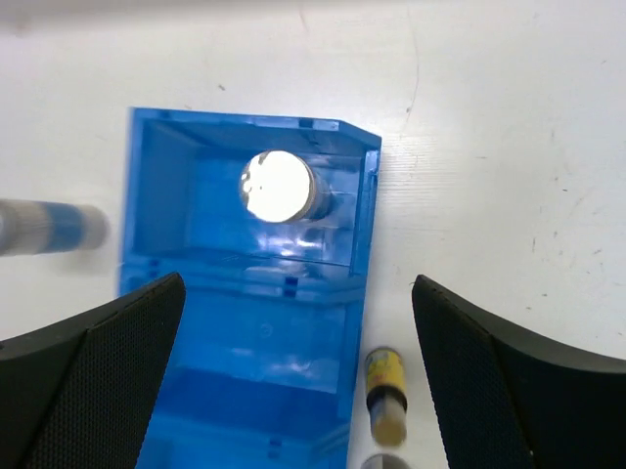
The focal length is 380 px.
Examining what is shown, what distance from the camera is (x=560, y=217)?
1.342 ft

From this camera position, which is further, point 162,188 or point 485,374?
point 162,188

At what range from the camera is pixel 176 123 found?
368 millimetres

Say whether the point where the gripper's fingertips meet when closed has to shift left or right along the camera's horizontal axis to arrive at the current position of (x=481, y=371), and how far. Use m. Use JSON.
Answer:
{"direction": "right", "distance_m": 0.045}

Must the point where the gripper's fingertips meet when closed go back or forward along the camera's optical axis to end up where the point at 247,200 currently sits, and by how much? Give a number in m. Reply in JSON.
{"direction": "forward", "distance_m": 0.154}

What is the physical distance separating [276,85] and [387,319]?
1.000ft

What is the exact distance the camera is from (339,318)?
44.7cm

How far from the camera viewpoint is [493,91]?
41.5 cm

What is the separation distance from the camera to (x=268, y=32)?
1.482 ft

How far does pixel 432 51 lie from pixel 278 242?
0.914 feet

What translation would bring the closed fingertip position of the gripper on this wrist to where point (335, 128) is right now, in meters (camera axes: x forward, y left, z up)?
(0.183, -0.026, 0.114)

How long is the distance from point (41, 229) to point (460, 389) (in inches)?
17.18

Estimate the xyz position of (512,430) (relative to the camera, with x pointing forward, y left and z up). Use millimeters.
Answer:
(75, -40, -38)

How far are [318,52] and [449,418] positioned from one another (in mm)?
431

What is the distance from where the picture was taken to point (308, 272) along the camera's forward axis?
394 millimetres

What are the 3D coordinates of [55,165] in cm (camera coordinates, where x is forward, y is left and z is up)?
(50.2, 34.2, 9.9)

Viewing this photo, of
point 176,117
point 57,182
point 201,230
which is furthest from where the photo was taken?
point 57,182

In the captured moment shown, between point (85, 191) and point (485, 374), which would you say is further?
point (85, 191)

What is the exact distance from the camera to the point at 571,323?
1.347 ft

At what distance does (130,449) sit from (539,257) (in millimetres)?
429

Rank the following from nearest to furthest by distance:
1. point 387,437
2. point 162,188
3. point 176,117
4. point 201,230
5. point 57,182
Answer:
1. point 387,437
2. point 176,117
3. point 162,188
4. point 201,230
5. point 57,182

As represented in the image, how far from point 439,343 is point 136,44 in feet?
1.727

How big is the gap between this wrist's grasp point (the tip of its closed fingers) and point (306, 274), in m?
0.224

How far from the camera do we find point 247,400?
0.419 metres

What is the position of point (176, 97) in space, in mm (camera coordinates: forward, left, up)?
(472, 170, 178)

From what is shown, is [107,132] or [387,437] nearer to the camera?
[387,437]

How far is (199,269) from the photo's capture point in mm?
358
